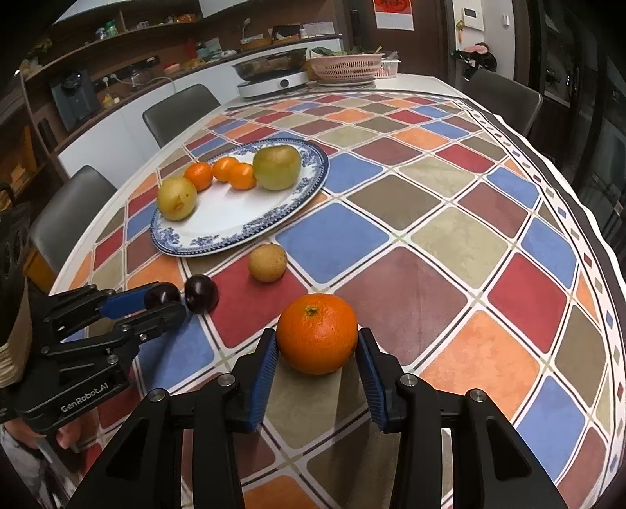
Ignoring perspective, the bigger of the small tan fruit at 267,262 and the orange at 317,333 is the orange.
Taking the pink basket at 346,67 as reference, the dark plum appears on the left side in the photo.
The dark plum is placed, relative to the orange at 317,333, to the left in this shot.
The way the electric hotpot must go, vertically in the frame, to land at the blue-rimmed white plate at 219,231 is down.
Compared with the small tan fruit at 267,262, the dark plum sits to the left in the photo.
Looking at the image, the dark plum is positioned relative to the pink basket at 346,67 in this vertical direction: down.
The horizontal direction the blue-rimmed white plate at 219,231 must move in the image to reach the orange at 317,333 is right.
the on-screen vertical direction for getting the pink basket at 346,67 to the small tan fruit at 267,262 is down
